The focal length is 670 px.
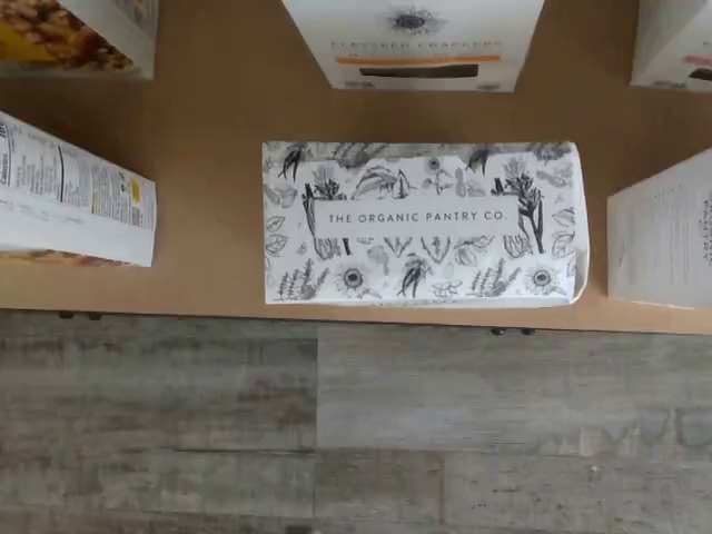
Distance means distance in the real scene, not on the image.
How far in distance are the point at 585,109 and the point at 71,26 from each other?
309 millimetres

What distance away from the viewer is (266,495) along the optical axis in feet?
1.690

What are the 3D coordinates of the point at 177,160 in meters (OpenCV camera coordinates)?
(-0.127, -0.080, 0.456)

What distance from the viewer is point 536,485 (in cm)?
49.5

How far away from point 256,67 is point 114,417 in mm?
291

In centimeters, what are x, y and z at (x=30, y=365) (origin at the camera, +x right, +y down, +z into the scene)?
(-26.7, 6.9, 53.9)

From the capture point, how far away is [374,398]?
0.511 metres

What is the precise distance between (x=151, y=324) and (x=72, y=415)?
9.6cm

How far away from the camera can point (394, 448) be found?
1.664 feet

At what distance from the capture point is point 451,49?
362 mm

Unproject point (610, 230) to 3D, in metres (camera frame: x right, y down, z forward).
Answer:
(0.152, -0.030, 0.418)

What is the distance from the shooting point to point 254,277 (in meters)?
0.449

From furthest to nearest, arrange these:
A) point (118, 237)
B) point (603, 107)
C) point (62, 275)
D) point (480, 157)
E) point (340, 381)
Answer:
point (340, 381)
point (62, 275)
point (603, 107)
point (118, 237)
point (480, 157)

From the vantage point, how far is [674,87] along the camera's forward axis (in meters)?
0.418

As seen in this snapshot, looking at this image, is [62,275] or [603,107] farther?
[62,275]

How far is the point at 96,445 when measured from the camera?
53.1cm

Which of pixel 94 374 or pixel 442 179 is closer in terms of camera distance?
pixel 442 179

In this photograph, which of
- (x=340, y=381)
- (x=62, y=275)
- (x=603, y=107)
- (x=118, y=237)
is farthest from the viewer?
(x=340, y=381)

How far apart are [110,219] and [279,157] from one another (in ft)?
0.563

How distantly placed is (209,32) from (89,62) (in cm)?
8.2

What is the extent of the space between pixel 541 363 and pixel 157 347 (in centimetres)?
29.6

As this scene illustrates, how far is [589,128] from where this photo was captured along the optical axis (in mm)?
431

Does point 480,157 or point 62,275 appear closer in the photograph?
point 480,157
